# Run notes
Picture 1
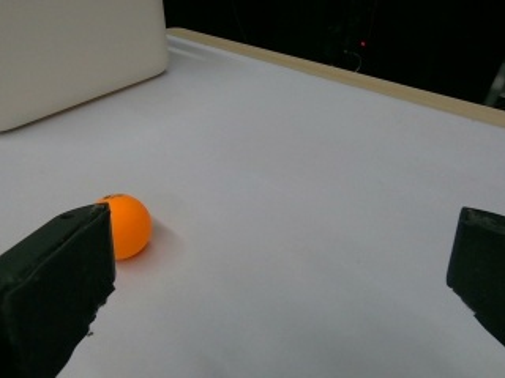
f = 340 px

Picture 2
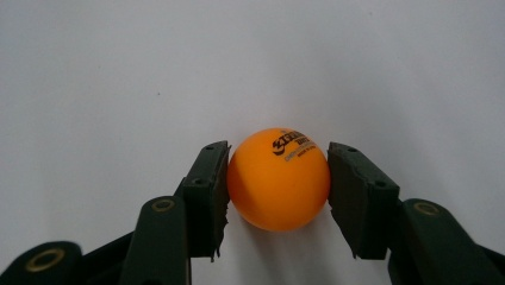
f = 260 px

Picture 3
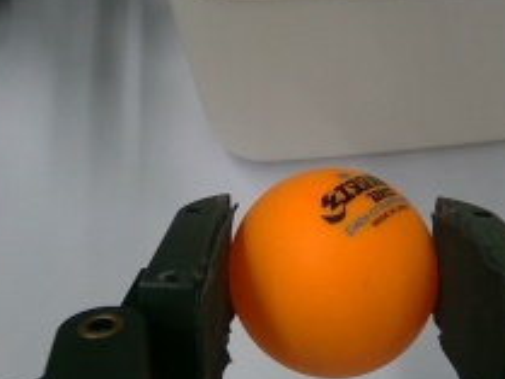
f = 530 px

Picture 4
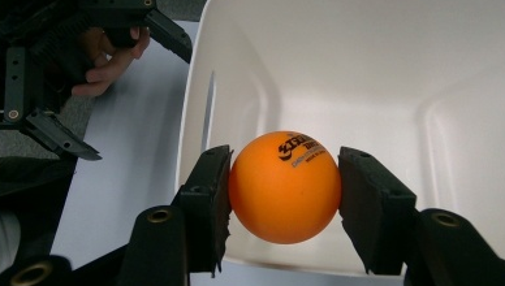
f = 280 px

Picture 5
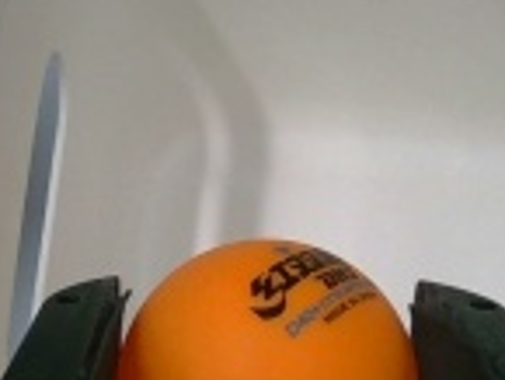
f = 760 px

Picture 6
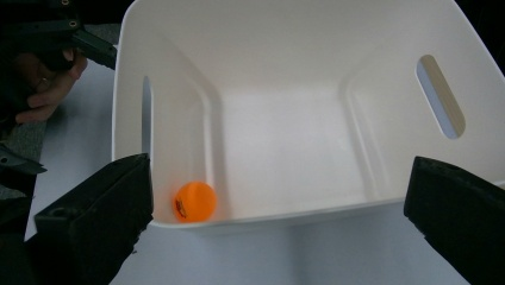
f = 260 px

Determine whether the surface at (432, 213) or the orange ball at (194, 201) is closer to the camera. surface at (432, 213)
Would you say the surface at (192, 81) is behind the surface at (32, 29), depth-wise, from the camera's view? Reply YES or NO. YES
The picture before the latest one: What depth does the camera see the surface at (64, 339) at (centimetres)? 7.8
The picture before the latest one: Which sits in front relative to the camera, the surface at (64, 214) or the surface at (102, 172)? surface at (64, 214)
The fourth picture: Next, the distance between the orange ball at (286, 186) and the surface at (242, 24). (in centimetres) 18.0
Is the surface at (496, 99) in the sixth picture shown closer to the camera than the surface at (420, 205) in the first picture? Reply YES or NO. YES
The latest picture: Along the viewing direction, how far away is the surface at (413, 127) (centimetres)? 26.1
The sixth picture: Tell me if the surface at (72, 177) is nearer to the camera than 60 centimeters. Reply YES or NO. YES
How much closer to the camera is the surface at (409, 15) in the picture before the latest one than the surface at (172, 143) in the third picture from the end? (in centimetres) 5.4
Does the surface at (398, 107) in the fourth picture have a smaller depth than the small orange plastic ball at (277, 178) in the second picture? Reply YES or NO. NO
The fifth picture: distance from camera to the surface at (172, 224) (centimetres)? 27.8
